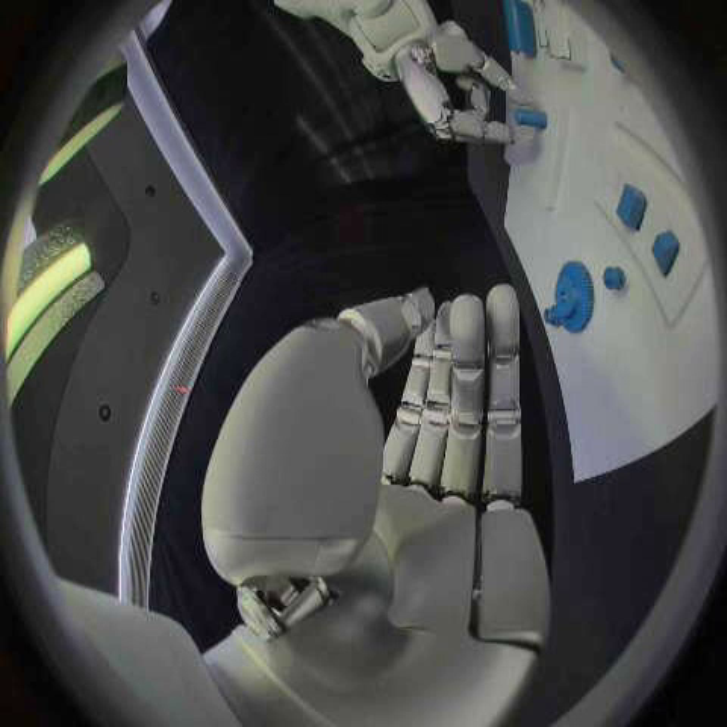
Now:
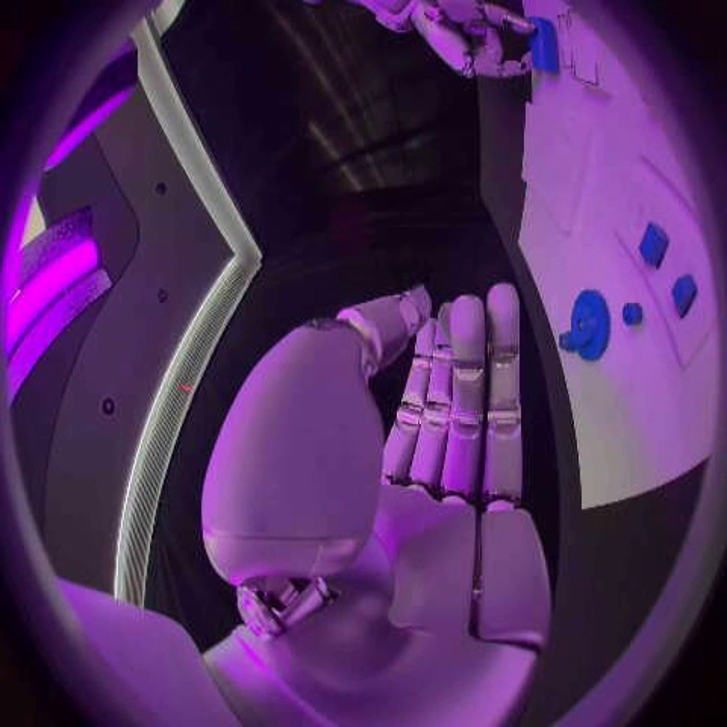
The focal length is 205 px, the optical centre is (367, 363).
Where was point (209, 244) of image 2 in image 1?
[200, 244]
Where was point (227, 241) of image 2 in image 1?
[218, 240]
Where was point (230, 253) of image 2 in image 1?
[221, 252]
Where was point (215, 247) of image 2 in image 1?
[206, 246]
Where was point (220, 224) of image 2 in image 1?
[210, 224]
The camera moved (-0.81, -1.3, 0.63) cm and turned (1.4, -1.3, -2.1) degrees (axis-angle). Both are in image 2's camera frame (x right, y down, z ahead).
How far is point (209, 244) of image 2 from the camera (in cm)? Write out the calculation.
In image 1: (200, 244)
Lens distortion: too large to triangulate
Depth: about 116.3 cm
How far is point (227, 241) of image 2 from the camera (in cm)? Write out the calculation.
In image 1: (218, 240)
Lens distortion: too large to triangulate
Depth: about 125.6 cm
